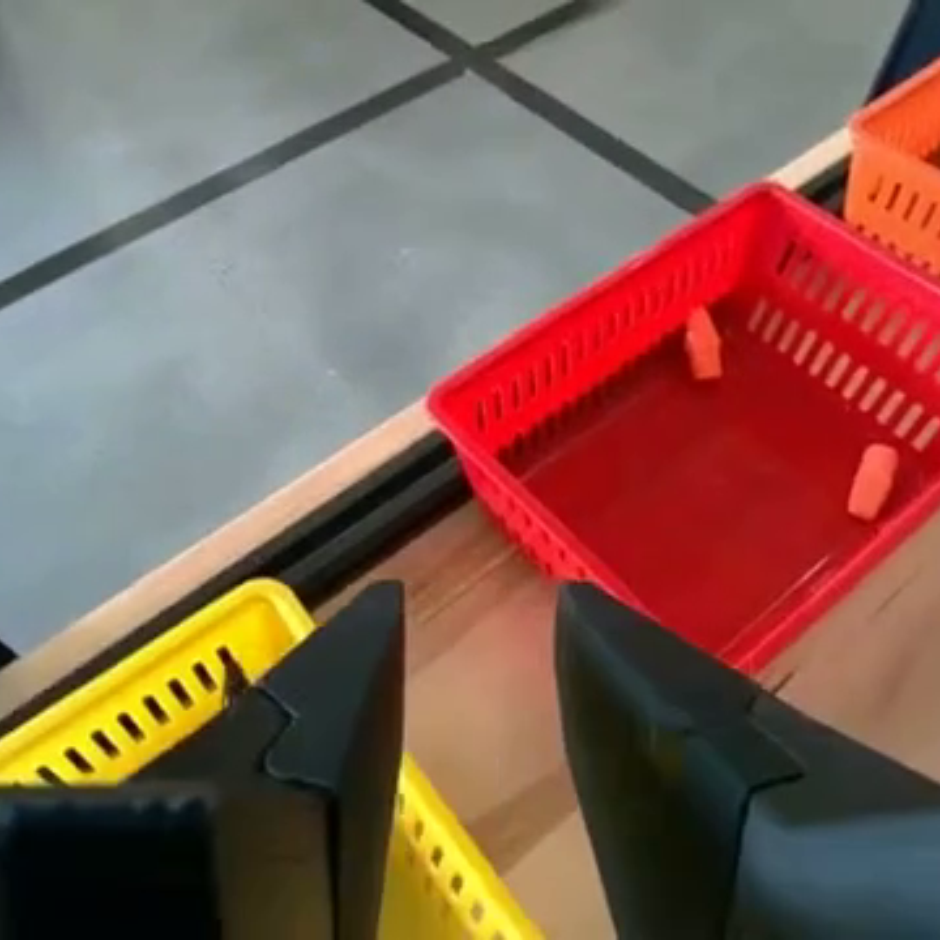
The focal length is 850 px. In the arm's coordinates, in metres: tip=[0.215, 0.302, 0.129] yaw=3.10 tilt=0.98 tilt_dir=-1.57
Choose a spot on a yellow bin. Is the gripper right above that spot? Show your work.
Yellow bin: at (92, 740)
Going straight down, the gripper lands at: (490, 864)
Offset right in the image ~ -0.103 m
Offset up in the image ~ 0.027 m
Image right, in the arm's axes = (cos(yaw), sin(yaw)) = (cos(3.10), sin(3.10)) = (-0.999, 0.042)
Image up, in the arm's axes = (-sin(yaw), cos(yaw)) = (-0.042, -0.999)
Move = offset right * image right + offset up * image up = -0.103 * (-0.999, 0.042) + 0.027 * (-0.042, -0.999) = (0.102, -0.031) m
Target = tip + move = (0.215, 0.302) + (0.102, -0.031) = (0.317, 0.271) m
Length of the move = sqrt(0.102**2 + (-0.031)**2) = 0.107 m
Lined up (within 0.02 m)? 0.107 >= 0.02, so no
